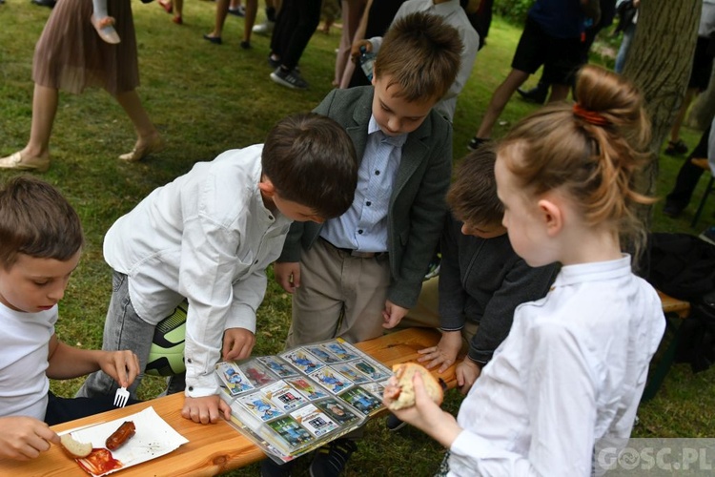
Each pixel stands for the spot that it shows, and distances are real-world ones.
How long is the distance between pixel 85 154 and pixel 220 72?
8.92ft

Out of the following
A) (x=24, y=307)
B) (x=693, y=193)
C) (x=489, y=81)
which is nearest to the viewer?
(x=24, y=307)

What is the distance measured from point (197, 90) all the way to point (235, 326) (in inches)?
189

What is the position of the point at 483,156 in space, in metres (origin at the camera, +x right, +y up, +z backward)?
(0.43, 0.28, -2.25)

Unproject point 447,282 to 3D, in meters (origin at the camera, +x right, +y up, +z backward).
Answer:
(0.35, -0.17, -2.61)

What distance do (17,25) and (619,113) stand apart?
279 inches

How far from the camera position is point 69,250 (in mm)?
1694

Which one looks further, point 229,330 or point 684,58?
point 684,58

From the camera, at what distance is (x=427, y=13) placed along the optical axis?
99.1 inches

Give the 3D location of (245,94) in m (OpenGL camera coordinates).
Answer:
(-1.13, 1.45, -6.73)

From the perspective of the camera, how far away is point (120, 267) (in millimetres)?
2213

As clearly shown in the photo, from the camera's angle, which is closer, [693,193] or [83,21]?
[83,21]

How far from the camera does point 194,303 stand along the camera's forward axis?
1.96 m

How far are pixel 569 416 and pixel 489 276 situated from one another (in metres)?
1.15

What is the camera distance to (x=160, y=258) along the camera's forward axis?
2131 millimetres

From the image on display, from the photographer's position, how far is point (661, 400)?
369 centimetres

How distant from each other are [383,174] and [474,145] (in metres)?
4.41

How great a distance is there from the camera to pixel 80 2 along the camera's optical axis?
13.1 ft

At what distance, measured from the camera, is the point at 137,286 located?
2.18m

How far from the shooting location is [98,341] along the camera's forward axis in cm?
313

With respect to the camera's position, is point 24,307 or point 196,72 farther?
point 196,72

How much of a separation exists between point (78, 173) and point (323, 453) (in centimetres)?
282

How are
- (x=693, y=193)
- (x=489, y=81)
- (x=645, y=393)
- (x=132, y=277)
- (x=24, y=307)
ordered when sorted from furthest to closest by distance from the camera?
(x=489, y=81), (x=693, y=193), (x=645, y=393), (x=132, y=277), (x=24, y=307)
